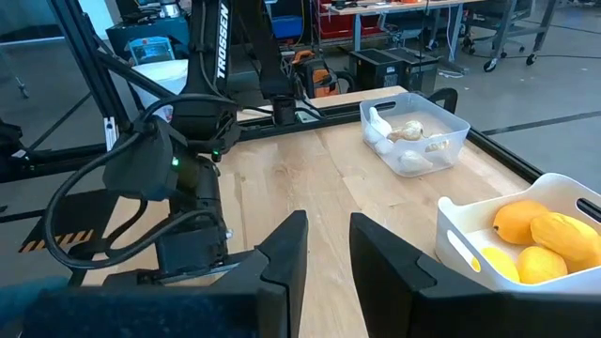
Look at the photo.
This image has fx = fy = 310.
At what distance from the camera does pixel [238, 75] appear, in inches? ~116.2 inches
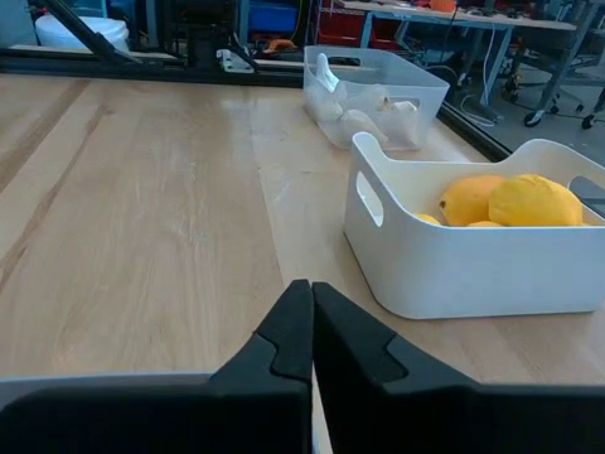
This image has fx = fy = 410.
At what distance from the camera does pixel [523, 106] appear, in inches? ~153.5 inches
